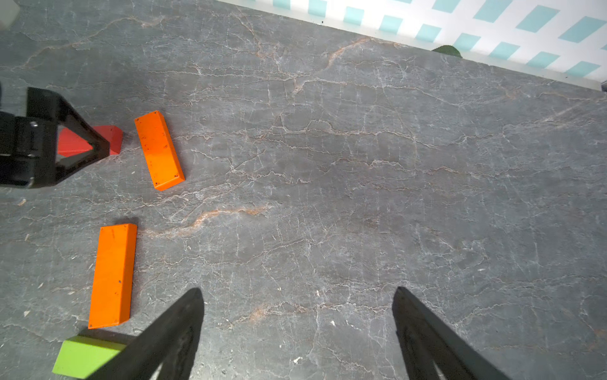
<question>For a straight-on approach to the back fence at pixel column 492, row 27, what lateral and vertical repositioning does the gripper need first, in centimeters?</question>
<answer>28.4 cm to the right / 14.2 cm up.</answer>
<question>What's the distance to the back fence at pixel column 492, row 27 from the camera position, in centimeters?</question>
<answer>Approx. 31.3 cm.</answer>
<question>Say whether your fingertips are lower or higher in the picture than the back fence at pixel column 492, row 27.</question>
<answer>Lower.</answer>
